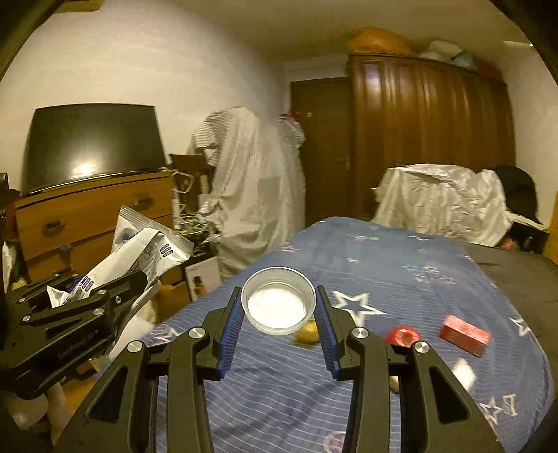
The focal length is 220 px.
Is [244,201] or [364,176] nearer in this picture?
[244,201]

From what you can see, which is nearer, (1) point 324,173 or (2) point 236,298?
(2) point 236,298

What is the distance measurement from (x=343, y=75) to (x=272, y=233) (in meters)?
2.188

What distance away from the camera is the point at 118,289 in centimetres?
11.9

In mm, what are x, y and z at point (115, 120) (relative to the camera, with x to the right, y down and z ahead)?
(-889, -647, 791)

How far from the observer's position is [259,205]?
1466 millimetres

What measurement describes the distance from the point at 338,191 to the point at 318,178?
0.284 metres

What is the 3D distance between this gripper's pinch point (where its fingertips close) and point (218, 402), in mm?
213

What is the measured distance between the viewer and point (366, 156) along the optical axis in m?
1.805

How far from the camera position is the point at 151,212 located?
2.703ft

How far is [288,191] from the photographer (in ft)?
6.067

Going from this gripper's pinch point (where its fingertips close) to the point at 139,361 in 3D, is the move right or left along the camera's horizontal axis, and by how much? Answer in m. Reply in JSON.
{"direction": "left", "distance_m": 0.050}

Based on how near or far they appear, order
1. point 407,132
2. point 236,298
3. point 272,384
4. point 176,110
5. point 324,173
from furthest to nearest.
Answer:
point 324,173 → point 407,132 → point 176,110 → point 272,384 → point 236,298

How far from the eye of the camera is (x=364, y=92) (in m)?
1.626

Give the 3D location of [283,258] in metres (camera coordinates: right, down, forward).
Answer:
(0.019, 0.063, 0.698)

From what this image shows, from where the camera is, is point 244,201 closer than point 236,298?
No

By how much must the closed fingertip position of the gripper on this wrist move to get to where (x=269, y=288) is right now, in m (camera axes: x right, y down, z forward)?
(-0.006, -0.005, 0.004)

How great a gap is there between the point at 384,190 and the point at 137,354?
5.247ft

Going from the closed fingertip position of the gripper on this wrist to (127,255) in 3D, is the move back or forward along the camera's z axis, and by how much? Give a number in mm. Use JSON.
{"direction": "forward", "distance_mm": 23}

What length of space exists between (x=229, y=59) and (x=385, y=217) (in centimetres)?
197.2

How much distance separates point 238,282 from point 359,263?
1.301 feet

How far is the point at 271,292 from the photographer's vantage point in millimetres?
131

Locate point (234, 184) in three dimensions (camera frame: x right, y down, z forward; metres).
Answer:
(-0.280, -0.351, 1.351)

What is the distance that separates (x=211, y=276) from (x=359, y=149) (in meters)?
1.696

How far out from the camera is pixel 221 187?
1.327m

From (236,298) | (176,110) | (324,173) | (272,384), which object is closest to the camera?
(236,298)

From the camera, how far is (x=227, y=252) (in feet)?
3.956
